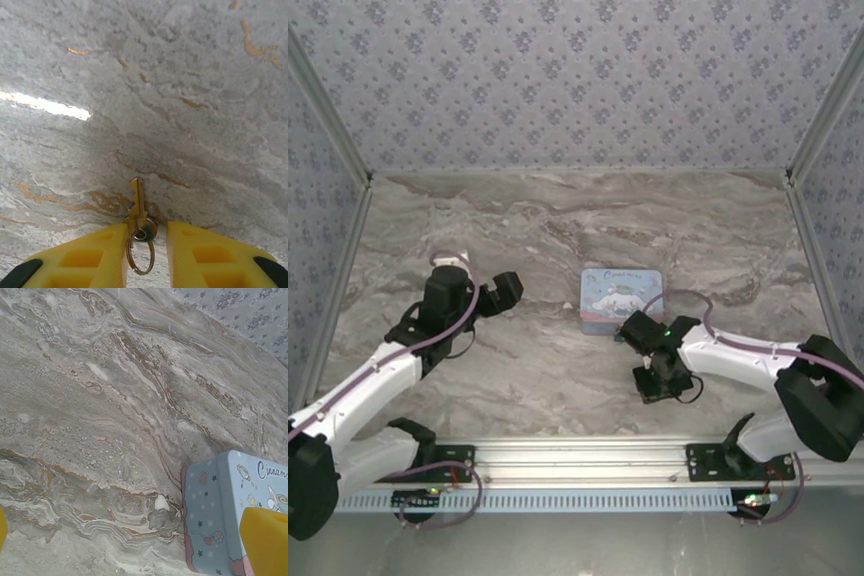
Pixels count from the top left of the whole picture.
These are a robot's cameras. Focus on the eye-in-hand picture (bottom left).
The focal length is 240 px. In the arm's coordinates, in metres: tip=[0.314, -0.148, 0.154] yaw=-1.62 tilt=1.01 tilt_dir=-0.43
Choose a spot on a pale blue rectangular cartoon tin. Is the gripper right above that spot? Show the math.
Pale blue rectangular cartoon tin: at (224, 504)
Where the gripper would land: (39, 535)
Offset right in the image ≈ 0.166 m
Offset up in the image ≈ 0.031 m
Image right, in the arm's axes = (cos(yaw), sin(yaw)) = (cos(-1.62), sin(-1.62)) = (-0.049, -0.999)
Image up, in the arm's axes = (-sin(yaw), cos(yaw)) = (0.999, -0.049)
Move = offset right × image right + offset up × image up = 0.166 × (-0.049, -0.999) + 0.031 × (0.999, -0.049) = (0.023, -0.167) m
Target = tip + move = (0.314, -0.148) + (0.023, -0.167) = (0.337, -0.315) m
Distance to move = √(0.023² + (-0.167)²) = 0.169 m
Lined up (within 0.02 m)? 0.169 ≥ 0.02, so no
